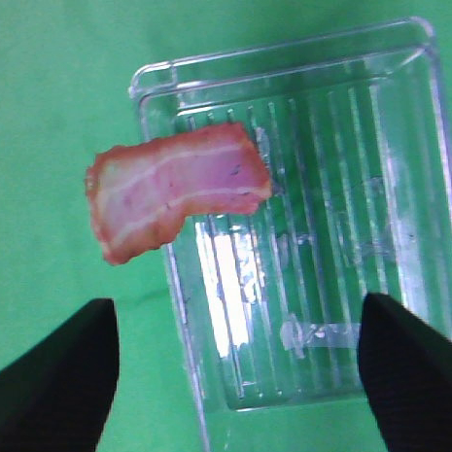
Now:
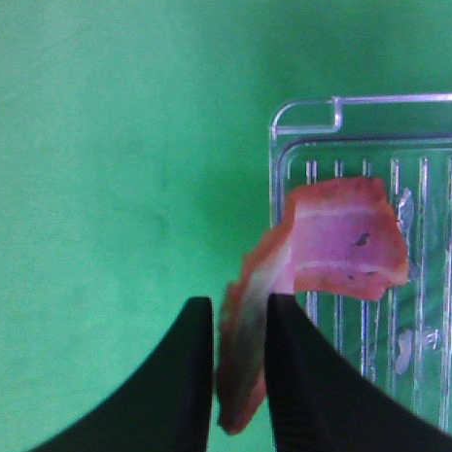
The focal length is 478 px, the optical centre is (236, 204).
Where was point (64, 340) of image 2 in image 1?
[31, 279]
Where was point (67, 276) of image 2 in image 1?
[26, 229]
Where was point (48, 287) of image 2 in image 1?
[13, 239]
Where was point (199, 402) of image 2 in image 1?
on the gripper
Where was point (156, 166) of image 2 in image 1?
[77, 137]
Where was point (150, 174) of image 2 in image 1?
[74, 144]
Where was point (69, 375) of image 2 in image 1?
[39, 305]
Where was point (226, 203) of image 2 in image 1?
hidden
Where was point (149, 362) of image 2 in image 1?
on the gripper
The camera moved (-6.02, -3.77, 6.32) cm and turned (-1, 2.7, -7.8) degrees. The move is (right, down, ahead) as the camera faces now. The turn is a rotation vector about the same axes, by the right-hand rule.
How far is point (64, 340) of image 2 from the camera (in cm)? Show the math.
In image 1: (31, 279)
Lens distortion: small
Without the rotation = (31, 279) rotated by (1, -2.7, 7.8) degrees = (-4, 241)
Shift in y = 241 − 340 = -99 px
Pixels from centre = 241 − 204 = 37 px
Depth = (focal length × move down − pixels from centre × move ahead) ÷ shift = (478 × (-3.77) − 37 × 6.32) ÷ (-99) = (-1802.06 − 233.84) ÷ (-99) = -2035.9 ÷ (-99) = 20.6 cm
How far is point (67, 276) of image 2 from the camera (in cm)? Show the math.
In image 1: (26, 229)
Lens distortion: small
Without the rotation = (26, 229) rotated by (1, -2.7, 7.8) degrees = (-2, 190)
Shift in y = 190 − 276 = -86 px
Pixels from centre = 190 − 204 = -14 px
Depth = (focal length × move down − pixels from centre × move ahead) ÷ shift = (478 × (-3.77) − (-14) × 6.32) ÷ (-86) = (-1802.06 − (-88.48)) ÷ (-86) = -1713.58 ÷ (-86) = 19.9 cm
